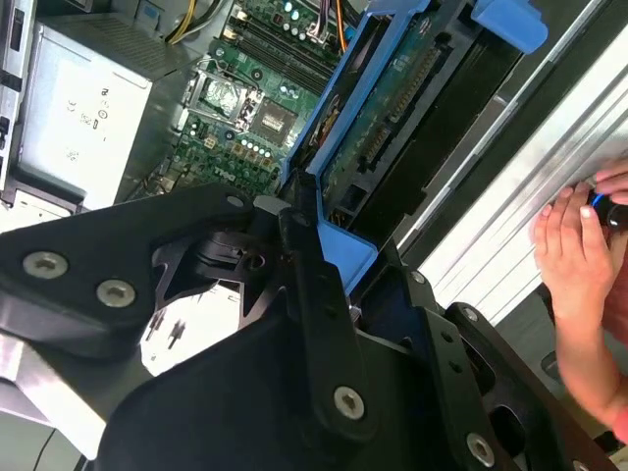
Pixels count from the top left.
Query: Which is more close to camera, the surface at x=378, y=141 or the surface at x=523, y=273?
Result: Of the two, the surface at x=378, y=141 and the surface at x=523, y=273, the one nearest the camera is the surface at x=378, y=141.
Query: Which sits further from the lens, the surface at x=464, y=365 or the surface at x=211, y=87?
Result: Of the surface at x=211, y=87 and the surface at x=464, y=365, the one sitting further away is the surface at x=211, y=87.
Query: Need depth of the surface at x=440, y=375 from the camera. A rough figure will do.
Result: Relative to the camera, the surface at x=440, y=375 sits at a depth of 0.08 m.
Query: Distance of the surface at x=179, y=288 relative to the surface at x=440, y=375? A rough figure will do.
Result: A string stretched from the surface at x=440, y=375 to the surface at x=179, y=288 would measure 0.06 m.
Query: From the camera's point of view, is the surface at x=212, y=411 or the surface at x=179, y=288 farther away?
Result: Between the surface at x=212, y=411 and the surface at x=179, y=288, the one that lies farther from the camera is the surface at x=179, y=288.
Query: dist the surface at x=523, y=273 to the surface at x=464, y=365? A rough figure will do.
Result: A straight line from the surface at x=523, y=273 to the surface at x=464, y=365 would be 0.55 m long.
